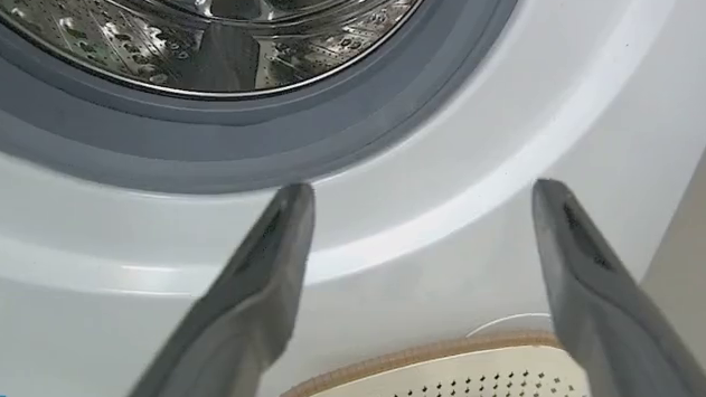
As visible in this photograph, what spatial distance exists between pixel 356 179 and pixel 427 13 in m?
0.114

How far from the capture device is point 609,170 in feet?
1.112

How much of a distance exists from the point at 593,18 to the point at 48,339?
0.422 m

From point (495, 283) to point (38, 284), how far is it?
0.311m

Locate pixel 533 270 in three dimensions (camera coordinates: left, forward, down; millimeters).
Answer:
(-138, 412, 57)

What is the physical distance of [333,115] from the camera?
0.349m

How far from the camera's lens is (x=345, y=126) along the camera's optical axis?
32.9cm

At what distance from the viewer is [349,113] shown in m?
0.339

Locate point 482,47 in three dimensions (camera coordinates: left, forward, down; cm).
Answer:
(-7.0, 29.1, -8.3)

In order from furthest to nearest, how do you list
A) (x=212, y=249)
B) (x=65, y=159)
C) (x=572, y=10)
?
1. (x=212, y=249)
2. (x=65, y=159)
3. (x=572, y=10)

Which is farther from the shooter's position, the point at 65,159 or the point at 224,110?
the point at 224,110

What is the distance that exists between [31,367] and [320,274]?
23.1 cm

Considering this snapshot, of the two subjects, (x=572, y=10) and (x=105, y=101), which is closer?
(x=572, y=10)

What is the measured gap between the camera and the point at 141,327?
418 mm

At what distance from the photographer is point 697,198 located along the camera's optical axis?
70.3cm

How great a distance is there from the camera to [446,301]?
43.1 cm

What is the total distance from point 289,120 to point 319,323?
16.3 cm

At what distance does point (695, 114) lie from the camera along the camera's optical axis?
0.309m

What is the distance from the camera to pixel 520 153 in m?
0.342

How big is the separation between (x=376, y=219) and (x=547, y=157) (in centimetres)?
12.5

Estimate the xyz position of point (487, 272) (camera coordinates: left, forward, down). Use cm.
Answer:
(-10.0, 40.8, 5.7)

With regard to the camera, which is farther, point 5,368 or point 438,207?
point 5,368

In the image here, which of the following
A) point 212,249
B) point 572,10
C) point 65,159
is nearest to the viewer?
point 572,10
